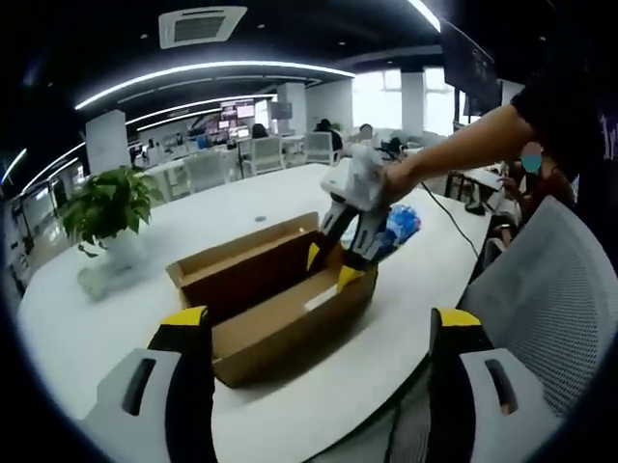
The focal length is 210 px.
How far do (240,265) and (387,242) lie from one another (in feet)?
1.077

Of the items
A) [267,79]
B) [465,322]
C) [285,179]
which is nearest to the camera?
[465,322]

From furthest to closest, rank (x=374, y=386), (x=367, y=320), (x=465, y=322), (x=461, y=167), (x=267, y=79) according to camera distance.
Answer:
(x=267, y=79), (x=367, y=320), (x=461, y=167), (x=374, y=386), (x=465, y=322)

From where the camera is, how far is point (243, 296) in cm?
34.0

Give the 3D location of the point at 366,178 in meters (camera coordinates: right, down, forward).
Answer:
(0.057, -0.054, 0.235)

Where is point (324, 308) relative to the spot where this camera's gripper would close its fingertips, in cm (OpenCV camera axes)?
(1.1, 6.1, 13.1)

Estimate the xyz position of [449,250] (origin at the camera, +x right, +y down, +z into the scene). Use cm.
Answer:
(35.0, 7.0, 46.3)

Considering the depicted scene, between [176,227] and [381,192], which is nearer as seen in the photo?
[381,192]

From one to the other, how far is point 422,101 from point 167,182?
5.658 m

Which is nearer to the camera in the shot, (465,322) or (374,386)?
(465,322)

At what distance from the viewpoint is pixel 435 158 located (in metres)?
0.253

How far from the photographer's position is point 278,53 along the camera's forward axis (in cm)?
338.1

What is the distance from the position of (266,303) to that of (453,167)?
0.390m

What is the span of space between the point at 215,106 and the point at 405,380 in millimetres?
7246

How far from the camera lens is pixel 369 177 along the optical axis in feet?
0.764

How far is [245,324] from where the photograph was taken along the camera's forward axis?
0.305m

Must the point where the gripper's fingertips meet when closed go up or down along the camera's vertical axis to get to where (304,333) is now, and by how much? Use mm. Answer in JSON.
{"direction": "down", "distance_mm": 96}

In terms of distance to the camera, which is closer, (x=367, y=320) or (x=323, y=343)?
(x=323, y=343)

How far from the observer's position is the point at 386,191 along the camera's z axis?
27.0 centimetres

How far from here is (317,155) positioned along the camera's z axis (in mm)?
3188

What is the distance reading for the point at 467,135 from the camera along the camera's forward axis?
0.712ft

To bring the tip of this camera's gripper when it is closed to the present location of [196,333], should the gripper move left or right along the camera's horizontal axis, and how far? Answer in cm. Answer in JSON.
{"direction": "left", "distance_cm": 5.4}

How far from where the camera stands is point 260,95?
5759 millimetres

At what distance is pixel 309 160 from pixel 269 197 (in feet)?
8.497

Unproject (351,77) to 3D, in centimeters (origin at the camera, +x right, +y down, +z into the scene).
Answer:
(98.9, -442.1, 498.2)

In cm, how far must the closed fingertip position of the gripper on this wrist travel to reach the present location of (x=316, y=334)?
18.2

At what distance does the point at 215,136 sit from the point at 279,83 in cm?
278.0
